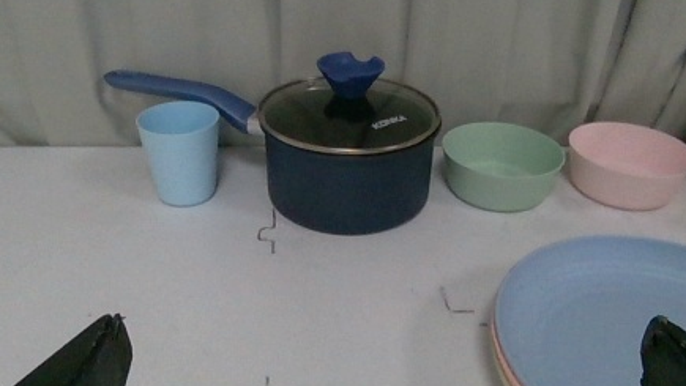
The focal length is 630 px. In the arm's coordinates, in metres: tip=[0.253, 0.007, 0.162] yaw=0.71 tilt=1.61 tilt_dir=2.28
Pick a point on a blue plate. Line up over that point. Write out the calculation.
Blue plate: at (576, 306)
Spot straight below the gripper: below the picture
Gap right in the picture: about 0.195 m
Gap up in the picture: about 0.294 m
Picture right, in the arm's axes = (cos(yaw), sin(yaw)) = (cos(0.71), sin(0.71)) = (0.758, 0.652)
Picture up, in the arm's axes = (-sin(yaw), cos(yaw)) = (-0.652, 0.758)
Move = gap right * picture right + gap up * picture up = 0.195 * (0.758, 0.652) + 0.294 * (-0.652, 0.758) = (-0.044, 0.350) m
Target = tip + move = (0.253, 0.007) + (-0.044, 0.350) = (0.209, 0.357) m
Length of the move = sqrt((-0.044)^2 + 0.350^2) = 0.353 m
Lined up already (within 0.02 m)? 0.353 >= 0.02, so no
